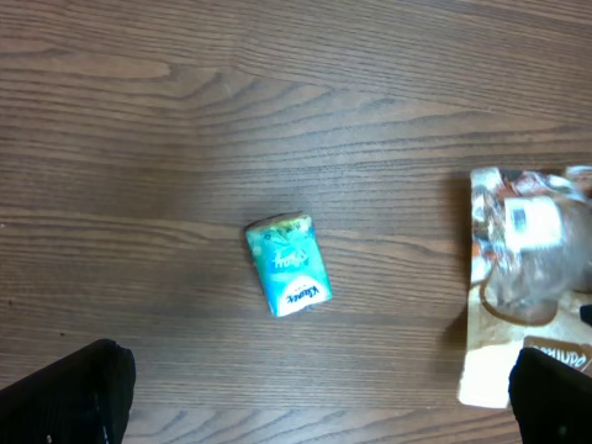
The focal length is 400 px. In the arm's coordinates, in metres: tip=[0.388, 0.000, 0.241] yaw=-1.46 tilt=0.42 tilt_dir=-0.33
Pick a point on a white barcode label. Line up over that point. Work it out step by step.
White barcode label: at (534, 228)
Spot straight below the gripper: (264, 246)
Offset right in the image ≈ 0.230 m
Offset up in the image ≈ 0.013 m
Image right, in the arm's axes = (cos(yaw), sin(yaw)) = (cos(-1.46), sin(-1.46)) = (0.111, -0.994)
Image up, in the arm's axes = (-sin(yaw), cos(yaw)) = (0.994, 0.111)
Move = offset right × image right + offset up × image up = 0.230 × (0.111, -0.994) + 0.013 × (0.994, 0.111) = (0.038, -0.227) m
Goal = tip + move = (0.388, 0.000) + (0.038, -0.227) = (0.426, -0.227) m
Length of the move = √(0.038² + (-0.227)²) = 0.230 m
Lined up before the move (within 0.02 m)? 0.230 ≥ 0.02, so no
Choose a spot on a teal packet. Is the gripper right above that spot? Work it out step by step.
Teal packet: at (283, 242)
Spot straight below the gripper: (264, 246)
Offset right in the image ≈ 0.013 m
Offset up in the image ≈ 0.004 m
Image right, in the arm's axes = (cos(yaw), sin(yaw)) = (cos(-1.46), sin(-1.46)) = (0.111, -0.994)
Image up, in the arm's axes = (-sin(yaw), cos(yaw)) = (0.994, 0.111)
Move = offset right × image right + offset up × image up = 0.013 × (0.111, -0.994) + 0.004 × (0.994, 0.111) = (0.005, -0.012) m
Goal = tip + move = (0.388, 0.000) + (0.005, -0.012) = (0.393, -0.012) m
Length of the move = √(0.005² + (-0.012)²) = 0.013 m
Lined up (within 0.02 m)? 0.013 < 0.02, so yes
